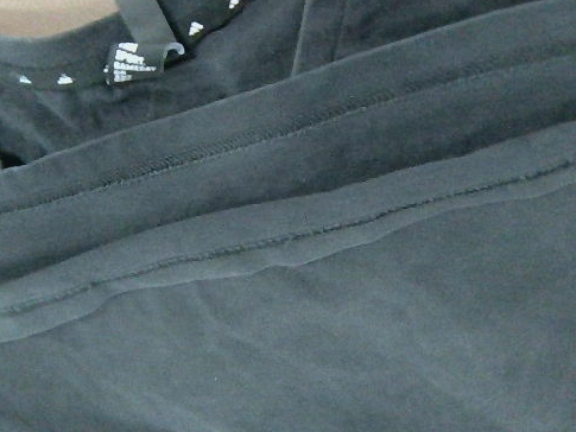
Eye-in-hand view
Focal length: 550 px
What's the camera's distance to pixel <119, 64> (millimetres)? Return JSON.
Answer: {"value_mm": 202}
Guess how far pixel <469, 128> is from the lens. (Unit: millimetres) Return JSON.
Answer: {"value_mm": 163}
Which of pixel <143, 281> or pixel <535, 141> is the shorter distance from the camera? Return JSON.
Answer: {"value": "pixel <535, 141>"}
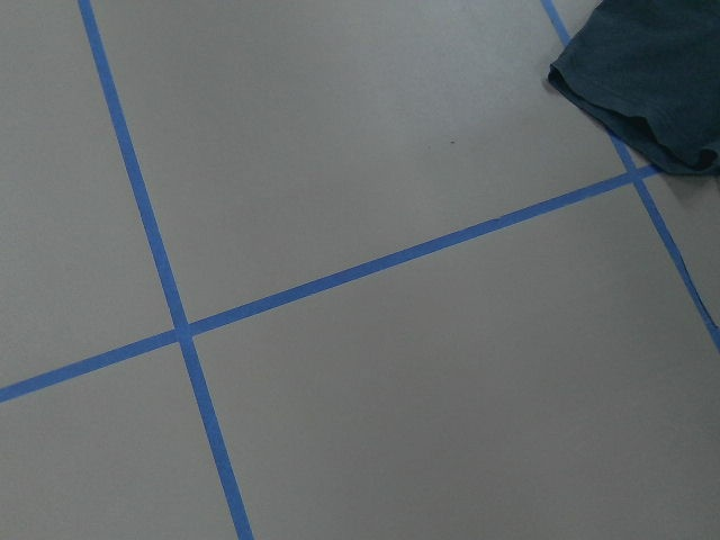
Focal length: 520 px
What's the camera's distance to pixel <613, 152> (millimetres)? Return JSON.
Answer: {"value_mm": 464}
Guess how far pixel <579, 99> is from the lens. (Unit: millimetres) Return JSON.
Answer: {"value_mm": 472}
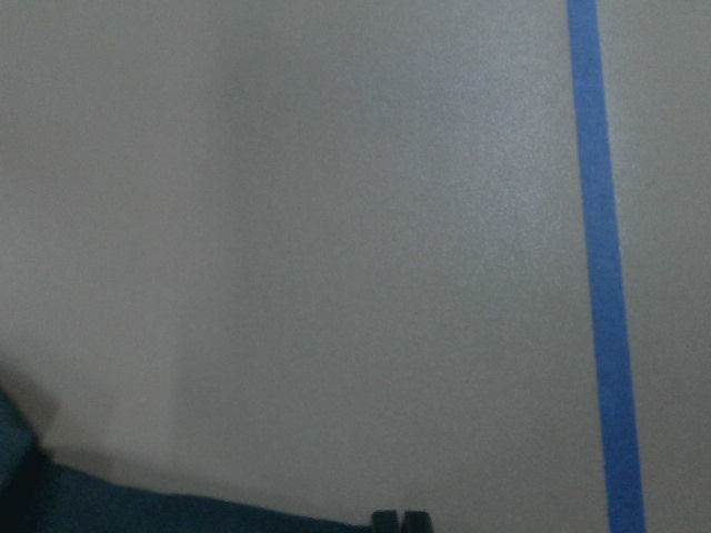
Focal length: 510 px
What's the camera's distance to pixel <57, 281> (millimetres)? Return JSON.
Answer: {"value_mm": 197}
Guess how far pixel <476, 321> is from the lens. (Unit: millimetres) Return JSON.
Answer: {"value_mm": 169}
